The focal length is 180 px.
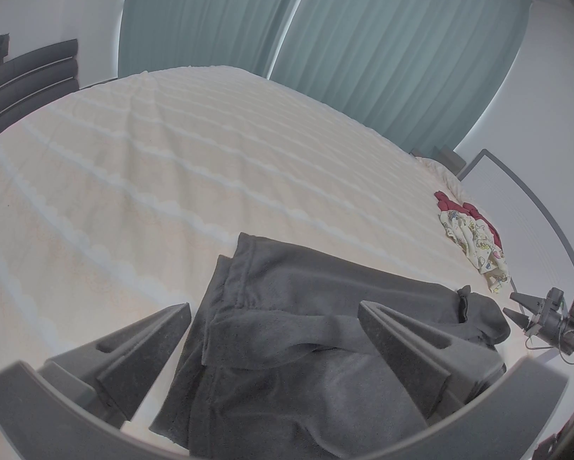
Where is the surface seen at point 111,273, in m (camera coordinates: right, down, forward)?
(-0.138, 0.038, 0.107)

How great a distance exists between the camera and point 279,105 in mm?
559

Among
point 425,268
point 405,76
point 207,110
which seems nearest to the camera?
point 425,268

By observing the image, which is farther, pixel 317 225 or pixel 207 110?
pixel 207 110

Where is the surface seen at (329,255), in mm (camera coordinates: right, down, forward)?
(49, 30, 210)

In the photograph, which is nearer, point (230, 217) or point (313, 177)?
point (230, 217)

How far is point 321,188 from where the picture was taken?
30.4 cm

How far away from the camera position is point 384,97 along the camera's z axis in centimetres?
114.1

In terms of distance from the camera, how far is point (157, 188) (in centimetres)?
17.1

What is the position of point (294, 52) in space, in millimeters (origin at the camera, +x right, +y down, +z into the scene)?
(77, -1274, 974)

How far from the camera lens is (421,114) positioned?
1186mm

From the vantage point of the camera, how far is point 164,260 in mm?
135

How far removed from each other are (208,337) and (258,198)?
16.5 centimetres

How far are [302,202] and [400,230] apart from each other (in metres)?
0.225

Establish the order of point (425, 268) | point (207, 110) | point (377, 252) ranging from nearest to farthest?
point (377, 252)
point (425, 268)
point (207, 110)

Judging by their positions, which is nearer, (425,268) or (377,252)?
(377,252)

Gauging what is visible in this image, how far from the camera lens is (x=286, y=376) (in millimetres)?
109

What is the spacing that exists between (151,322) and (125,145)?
10.27 inches

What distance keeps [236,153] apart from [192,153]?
7.0 centimetres

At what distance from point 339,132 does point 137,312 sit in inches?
29.23

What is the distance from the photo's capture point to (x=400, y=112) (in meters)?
1.206

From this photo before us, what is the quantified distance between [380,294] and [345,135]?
0.610 metres

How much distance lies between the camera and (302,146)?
385mm
